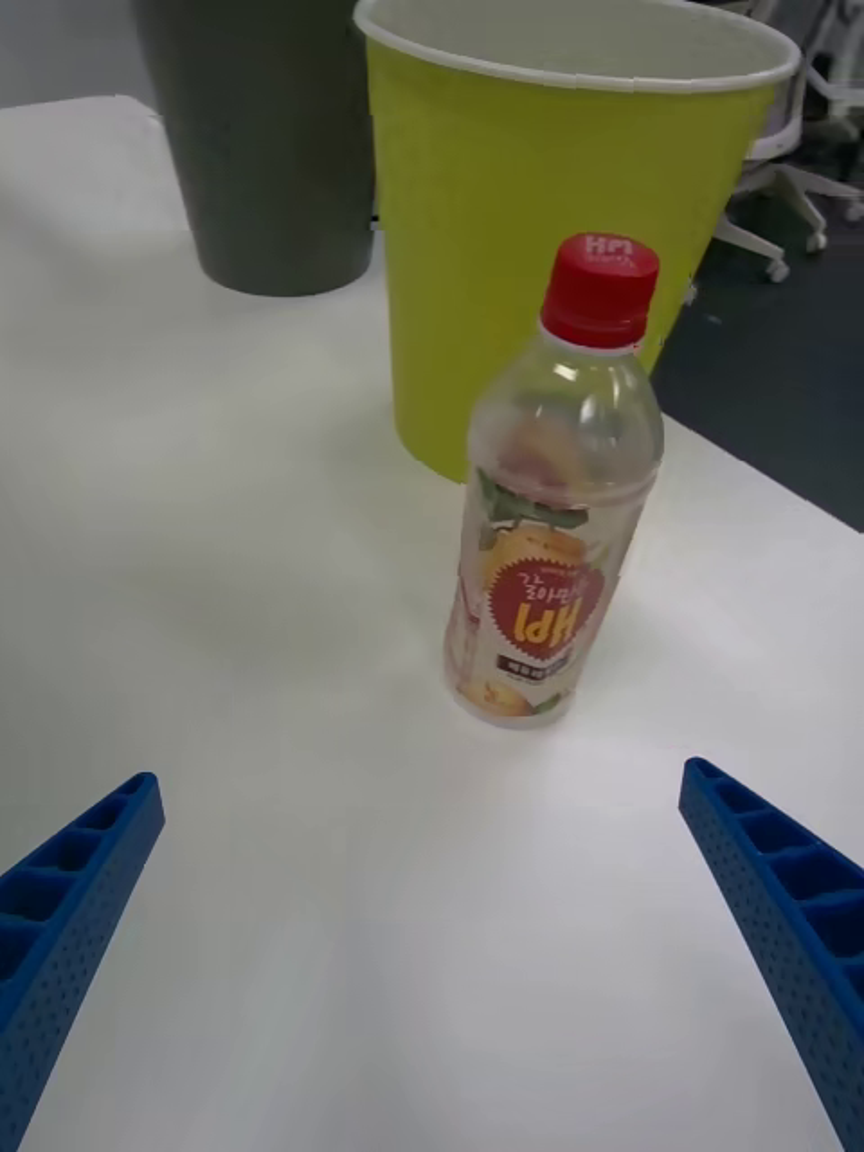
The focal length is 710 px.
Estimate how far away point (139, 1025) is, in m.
0.245
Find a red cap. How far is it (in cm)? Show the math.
Pixel: (593, 290)
Opposite edges: (587, 347), (613, 234)
Size in the image = √((613 - 587)² + (347 - 234)²) = 116 px
Real size ≈ 3.3 cm
Depth = focal length × real size / size in the image = 710 × 3.3 / 116 = 20.2 cm
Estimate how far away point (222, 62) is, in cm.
47.8
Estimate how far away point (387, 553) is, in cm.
41.5
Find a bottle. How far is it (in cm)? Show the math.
Pixel: (562, 465)
Opposite edges: (469, 447), (641, 509)
Size in the image = √((641 - 469)² + (509 - 447)²) = 183 px
Real size ≈ 6.3 cm
Depth = focal length × real size / size in the image = 710 × 6.3 / 183 = 24.4 cm
